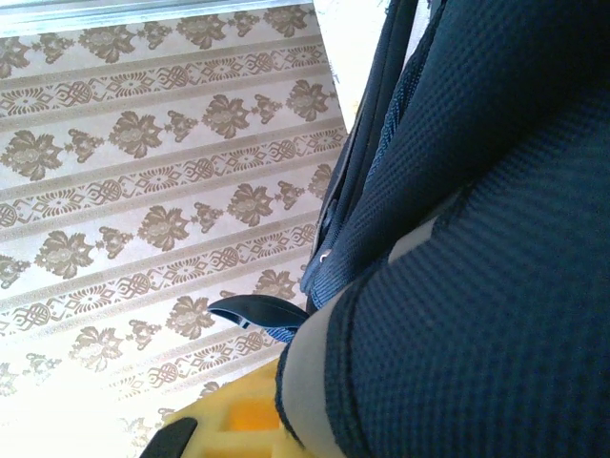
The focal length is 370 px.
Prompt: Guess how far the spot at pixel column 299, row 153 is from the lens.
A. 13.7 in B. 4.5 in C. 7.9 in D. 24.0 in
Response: D

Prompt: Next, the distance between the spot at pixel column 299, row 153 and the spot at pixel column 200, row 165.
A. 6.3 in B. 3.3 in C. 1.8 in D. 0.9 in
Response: A

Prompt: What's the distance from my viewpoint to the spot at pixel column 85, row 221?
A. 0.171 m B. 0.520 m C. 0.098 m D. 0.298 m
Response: B

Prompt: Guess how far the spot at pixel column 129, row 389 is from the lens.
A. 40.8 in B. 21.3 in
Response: B

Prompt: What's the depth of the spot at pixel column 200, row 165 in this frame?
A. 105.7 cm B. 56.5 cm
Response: B

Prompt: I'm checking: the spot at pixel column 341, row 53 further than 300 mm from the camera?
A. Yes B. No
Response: A

